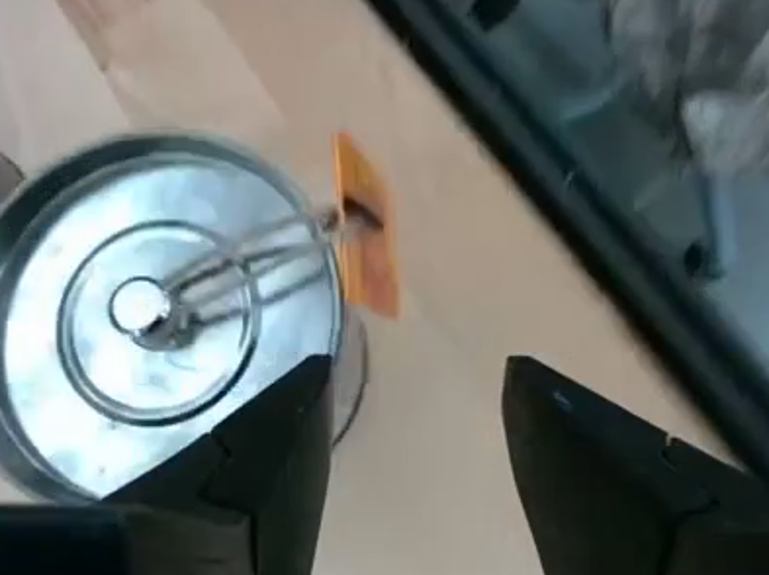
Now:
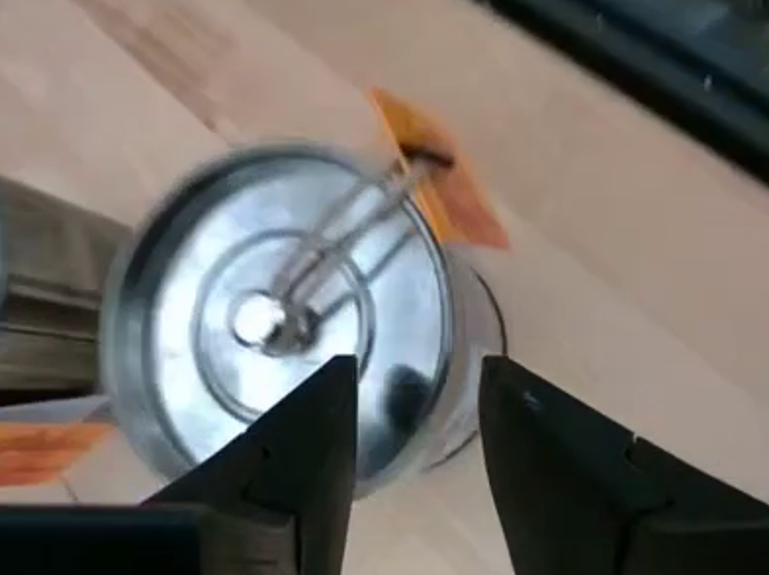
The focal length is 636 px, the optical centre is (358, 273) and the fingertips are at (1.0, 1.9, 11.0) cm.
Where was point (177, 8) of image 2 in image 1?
out of view
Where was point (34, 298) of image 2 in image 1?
out of view
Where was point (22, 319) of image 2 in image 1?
out of view
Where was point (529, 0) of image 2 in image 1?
[442, 54]
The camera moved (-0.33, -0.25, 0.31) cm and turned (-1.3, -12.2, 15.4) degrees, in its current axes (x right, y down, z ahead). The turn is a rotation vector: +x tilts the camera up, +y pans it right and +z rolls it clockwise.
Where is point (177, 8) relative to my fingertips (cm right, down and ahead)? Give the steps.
Match in image 1: out of view, so can't triangulate
Depth by eye ≈ 27.2 cm
Right of the camera = (x - centre x) · depth / focal length = (177 - 358) · 27.2 / 636 = -7.7 cm
Down from the camera = (y - centre y) · depth / focal length = (8 - 273) · 27.2 / 636 = -11.3 cm
From the fingertips = (right, down, depth) - fingertips = (-7.7, -11.3, 27.2) - (1.0, 1.9, 11.0) = (-8.7, -13.2, 16.2) cm
If I closed now, would that point be between the fingertips? no
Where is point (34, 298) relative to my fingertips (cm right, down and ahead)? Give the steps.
Match in image 1: out of view, so can't triangulate
Depth by eye ≈ 16.5 cm
Right of the camera = (x - centre x) · depth / focal length = (34 - 358) · 16.5 / 636 = -8.4 cm
Down from the camera = (y - centre y) · depth / focal length = (298 - 273) · 16.5 / 636 = 0.6 cm
From the fingertips = (right, down, depth) - fingertips = (-8.4, 0.6, 16.5) - (1.0, 1.9, 11.0) = (-9.4, -1.3, 5.5) cm
If I closed now, would that point be between the fingertips? no
